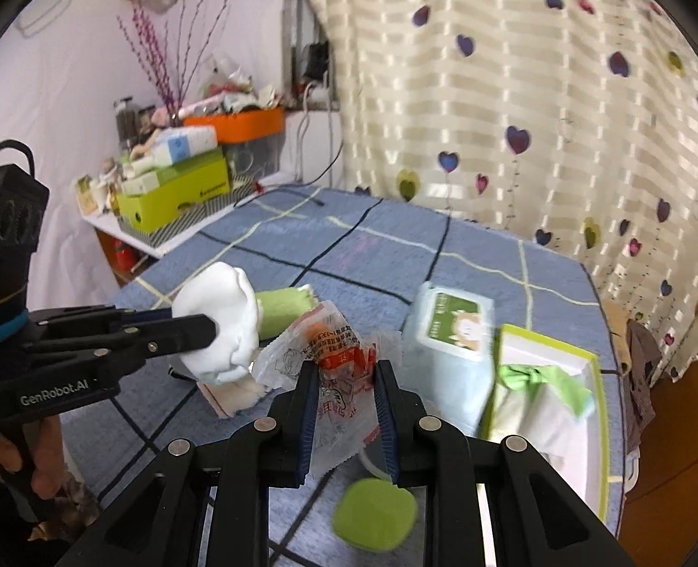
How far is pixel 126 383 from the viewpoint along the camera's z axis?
24.8cm

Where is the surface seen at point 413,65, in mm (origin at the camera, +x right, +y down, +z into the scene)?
(140, -473, 473)

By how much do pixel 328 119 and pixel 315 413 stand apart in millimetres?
780

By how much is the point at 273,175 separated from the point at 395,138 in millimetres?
410

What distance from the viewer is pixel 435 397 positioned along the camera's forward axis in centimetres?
21.8

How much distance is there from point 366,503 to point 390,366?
4.31 inches

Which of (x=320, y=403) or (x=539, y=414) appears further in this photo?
(x=539, y=414)

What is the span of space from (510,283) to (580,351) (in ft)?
0.57

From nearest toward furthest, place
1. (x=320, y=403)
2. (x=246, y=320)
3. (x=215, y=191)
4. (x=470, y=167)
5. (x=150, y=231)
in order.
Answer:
1. (x=320, y=403)
2. (x=246, y=320)
3. (x=150, y=231)
4. (x=470, y=167)
5. (x=215, y=191)

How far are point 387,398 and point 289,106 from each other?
827mm

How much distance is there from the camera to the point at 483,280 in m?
0.42

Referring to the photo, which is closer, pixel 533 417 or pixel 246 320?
pixel 246 320

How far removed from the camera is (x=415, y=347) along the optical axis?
0.24 meters

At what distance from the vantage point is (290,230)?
20.23 inches

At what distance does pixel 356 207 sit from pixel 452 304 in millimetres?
381

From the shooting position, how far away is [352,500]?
0.14m

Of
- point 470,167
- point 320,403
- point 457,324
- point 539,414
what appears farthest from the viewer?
point 470,167

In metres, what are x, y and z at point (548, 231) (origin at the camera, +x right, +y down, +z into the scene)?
(0.469, -0.128, 0.545)

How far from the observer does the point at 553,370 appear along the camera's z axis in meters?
0.26

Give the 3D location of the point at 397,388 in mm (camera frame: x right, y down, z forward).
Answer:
(18, 38, 98)

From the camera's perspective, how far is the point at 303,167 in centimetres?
81.3

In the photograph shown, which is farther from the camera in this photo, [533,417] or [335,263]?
[335,263]

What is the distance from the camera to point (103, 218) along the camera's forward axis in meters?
0.65
